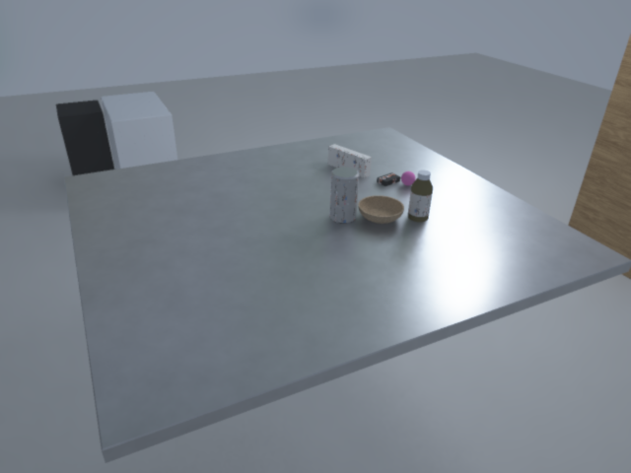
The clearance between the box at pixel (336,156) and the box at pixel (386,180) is 0.041 metres.
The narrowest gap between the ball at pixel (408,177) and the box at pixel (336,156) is 0.095 metres.
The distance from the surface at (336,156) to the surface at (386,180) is 0.183 metres.
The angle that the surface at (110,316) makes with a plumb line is 90 deg.
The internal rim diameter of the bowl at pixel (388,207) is 0.104 metres.
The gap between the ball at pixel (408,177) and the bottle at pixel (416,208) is 0.139 metres.
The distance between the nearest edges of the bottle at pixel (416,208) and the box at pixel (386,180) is 0.154 metres.
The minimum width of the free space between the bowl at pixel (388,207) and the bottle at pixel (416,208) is 0.012 metres.
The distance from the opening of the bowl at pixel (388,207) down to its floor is 0.027 metres.
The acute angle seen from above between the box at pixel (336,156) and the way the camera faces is 47 deg.
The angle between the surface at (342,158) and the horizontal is 89 deg.
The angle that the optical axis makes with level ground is 31 deg.
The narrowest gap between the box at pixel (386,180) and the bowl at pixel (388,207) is 0.120 metres.
